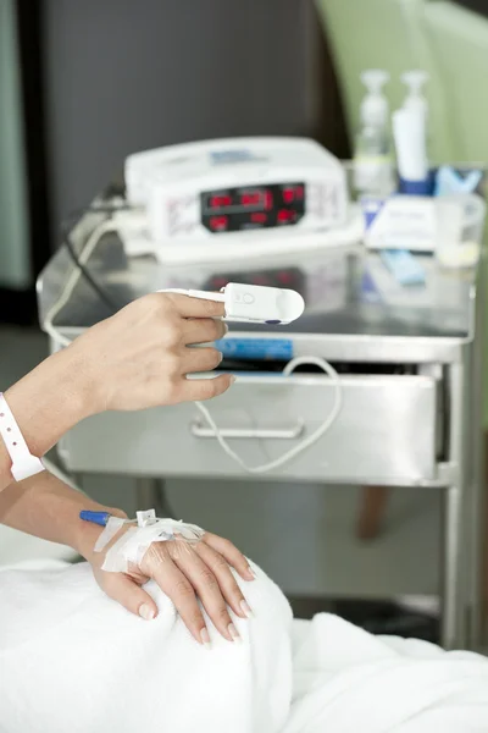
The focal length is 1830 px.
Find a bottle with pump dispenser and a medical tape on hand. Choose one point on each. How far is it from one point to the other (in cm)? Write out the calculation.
Bottle with pump dispenser: pixel (373, 139), depth: about 206.6 cm
Medical tape on hand: pixel (142, 541), depth: about 143.2 cm
Gap in the image plane: about 45.4 cm
Depth gap = 206.6 - 143.2 = 63.4 cm
Straight-line distance = sqrt(gap in the image plane^2 + depth gap^2) = sqrt(45.4^2 + 63.4^2) = 78.0 cm
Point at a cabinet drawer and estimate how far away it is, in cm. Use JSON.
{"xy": [272, 429], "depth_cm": 169.9}
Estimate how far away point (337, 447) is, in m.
1.701
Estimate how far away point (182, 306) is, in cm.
140.0
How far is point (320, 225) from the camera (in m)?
1.927
